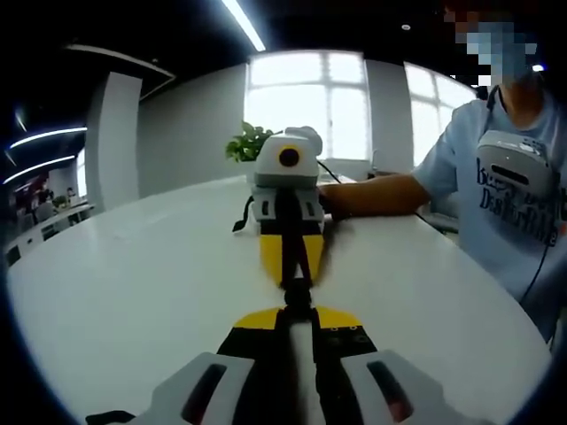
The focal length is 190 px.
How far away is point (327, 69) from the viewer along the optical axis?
1704mm

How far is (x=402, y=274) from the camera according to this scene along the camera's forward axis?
15.7cm

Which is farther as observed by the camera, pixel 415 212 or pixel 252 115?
pixel 252 115

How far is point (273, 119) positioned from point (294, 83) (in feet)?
1.785

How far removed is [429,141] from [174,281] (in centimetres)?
260.1

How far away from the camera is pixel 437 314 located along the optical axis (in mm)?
96

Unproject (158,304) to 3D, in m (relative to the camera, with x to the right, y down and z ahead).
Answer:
(-0.114, 0.071, 0.120)

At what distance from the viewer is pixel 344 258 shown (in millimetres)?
198

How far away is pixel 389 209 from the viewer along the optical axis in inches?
12.73

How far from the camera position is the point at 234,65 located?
5.876ft

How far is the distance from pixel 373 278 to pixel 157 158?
322.0 centimetres

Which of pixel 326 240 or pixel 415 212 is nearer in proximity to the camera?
pixel 326 240

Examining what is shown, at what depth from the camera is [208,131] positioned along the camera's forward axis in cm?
209.9

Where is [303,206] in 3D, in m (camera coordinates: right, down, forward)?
(0.013, -0.016, 0.201)

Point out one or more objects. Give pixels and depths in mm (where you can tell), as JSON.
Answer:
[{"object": "potted plant", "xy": [248, 142], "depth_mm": 943}, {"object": "white table", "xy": [134, 282]}, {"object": "light blue printed T-shirt", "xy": [523, 196]}, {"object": "black buckle", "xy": [299, 288], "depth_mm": 133}]

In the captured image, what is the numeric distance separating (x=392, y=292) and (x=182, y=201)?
64.7 cm

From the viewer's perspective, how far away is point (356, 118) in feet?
6.125

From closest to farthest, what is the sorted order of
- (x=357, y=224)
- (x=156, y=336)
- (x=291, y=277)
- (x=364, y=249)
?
1. (x=156, y=336)
2. (x=291, y=277)
3. (x=364, y=249)
4. (x=357, y=224)
